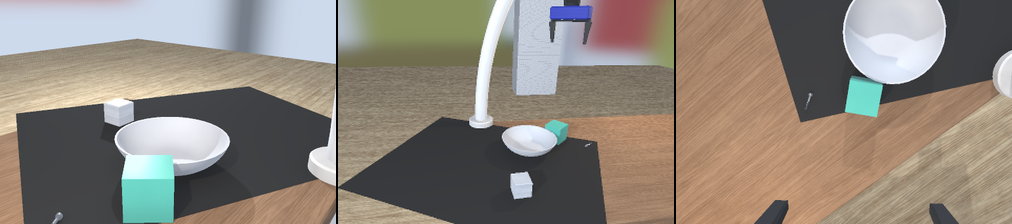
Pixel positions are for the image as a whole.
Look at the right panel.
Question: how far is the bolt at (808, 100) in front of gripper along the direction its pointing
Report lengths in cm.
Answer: About 30.3 cm, forward only.

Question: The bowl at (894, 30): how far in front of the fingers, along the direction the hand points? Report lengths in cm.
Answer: 30.1 cm along the approach axis.

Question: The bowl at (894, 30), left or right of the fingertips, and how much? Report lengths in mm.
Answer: About 58 mm right, I think.

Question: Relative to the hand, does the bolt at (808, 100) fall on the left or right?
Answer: The answer is left.

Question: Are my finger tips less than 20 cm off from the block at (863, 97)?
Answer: no

